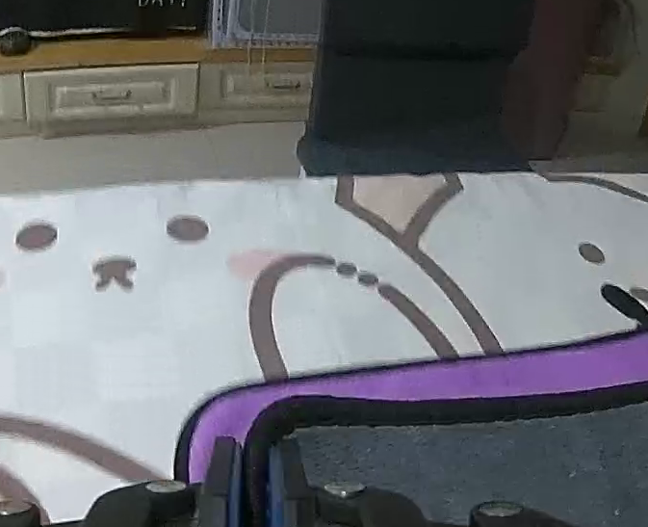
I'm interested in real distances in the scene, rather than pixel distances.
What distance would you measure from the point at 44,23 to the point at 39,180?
44.1cm

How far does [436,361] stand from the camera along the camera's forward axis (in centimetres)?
34.6

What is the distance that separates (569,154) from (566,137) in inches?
4.62

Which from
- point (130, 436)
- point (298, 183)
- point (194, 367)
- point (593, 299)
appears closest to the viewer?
point (130, 436)

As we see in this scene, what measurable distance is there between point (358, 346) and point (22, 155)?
1.675 m

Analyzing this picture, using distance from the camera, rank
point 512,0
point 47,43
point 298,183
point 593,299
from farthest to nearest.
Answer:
point 47,43
point 512,0
point 298,183
point 593,299

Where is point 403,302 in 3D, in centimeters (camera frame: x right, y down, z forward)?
(4.3, 2.0, 38.2)

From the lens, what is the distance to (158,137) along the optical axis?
1.920m

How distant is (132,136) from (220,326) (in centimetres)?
168.1

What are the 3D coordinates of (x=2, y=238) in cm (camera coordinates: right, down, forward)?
(-18.1, -1.5, 37.7)

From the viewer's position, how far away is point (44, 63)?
1732mm

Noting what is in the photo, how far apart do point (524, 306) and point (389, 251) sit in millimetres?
84

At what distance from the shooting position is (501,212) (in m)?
0.469

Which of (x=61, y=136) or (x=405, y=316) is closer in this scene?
(x=405, y=316)

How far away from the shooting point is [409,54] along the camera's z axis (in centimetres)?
108.9

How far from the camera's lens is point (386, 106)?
113.7cm

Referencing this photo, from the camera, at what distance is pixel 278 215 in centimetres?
42.9

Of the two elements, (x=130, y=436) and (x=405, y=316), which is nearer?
(x=130, y=436)

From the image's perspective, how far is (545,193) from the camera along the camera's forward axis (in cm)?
49.8

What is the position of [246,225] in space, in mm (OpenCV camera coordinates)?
(-44, -22, 415)

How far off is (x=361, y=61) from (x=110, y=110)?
40.30 inches

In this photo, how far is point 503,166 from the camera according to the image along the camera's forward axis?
118.1 centimetres
